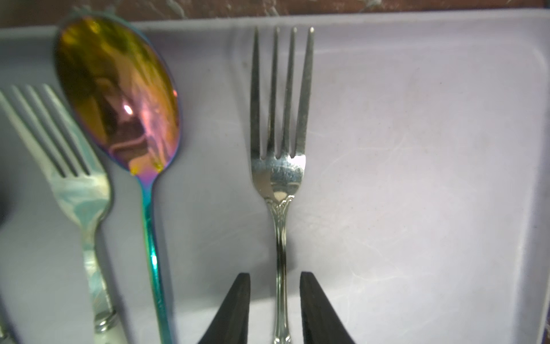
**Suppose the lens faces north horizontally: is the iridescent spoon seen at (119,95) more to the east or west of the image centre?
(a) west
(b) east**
a

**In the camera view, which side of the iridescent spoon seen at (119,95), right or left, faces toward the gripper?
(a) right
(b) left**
a

